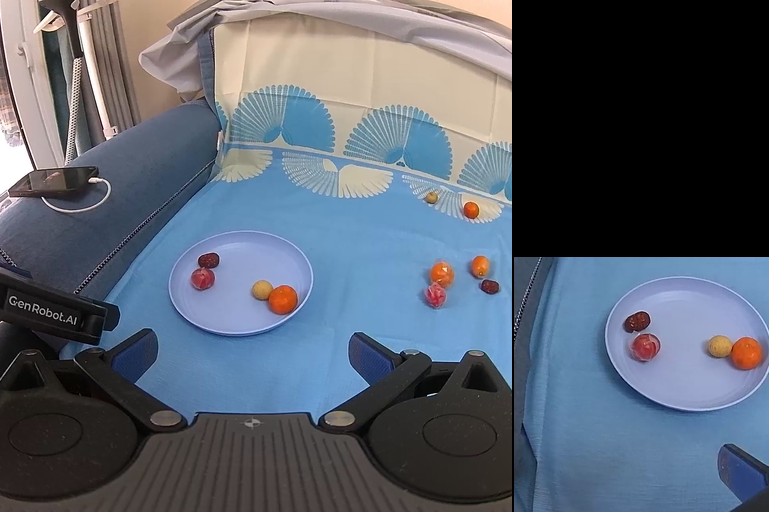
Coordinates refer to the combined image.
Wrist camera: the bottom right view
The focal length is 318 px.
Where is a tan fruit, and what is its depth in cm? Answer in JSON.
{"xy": [720, 346], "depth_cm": 35.3}
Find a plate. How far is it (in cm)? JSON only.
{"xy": [668, 392], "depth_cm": 34.3}
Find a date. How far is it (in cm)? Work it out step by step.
Pixel: (637, 321)
Edges: (624, 328), (649, 316)
Span in the image = √((649 − 624)² + (328 − 316)²) = 28 px
True span ≈ 3.5 cm
Depth = focal length × true span ÷ span in the image = 318 × 3.5 ÷ 28 = 39.8 cm
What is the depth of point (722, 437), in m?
0.313
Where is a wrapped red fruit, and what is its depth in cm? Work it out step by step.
Pixel: (645, 347)
Edges: (637, 359), (653, 335)
Span in the image = √((653 − 637)² + (359 − 335)²) = 29 px
True span ≈ 3.3 cm
Depth = focal length × true span ÷ span in the image = 318 × 3.3 ÷ 29 = 36.2 cm
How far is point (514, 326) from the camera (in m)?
0.352
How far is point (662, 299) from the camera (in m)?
0.413
